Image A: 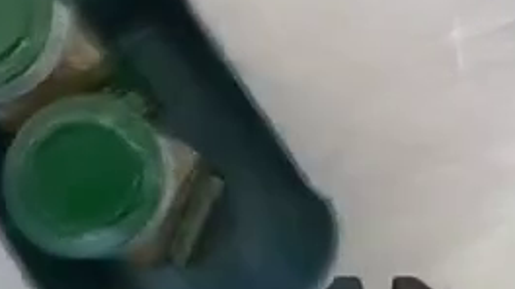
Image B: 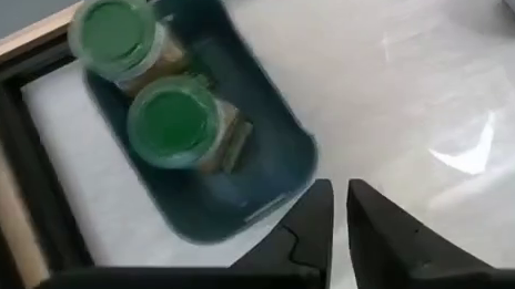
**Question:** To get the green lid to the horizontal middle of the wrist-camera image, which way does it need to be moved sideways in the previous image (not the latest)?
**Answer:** right

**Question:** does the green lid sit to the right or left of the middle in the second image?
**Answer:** left

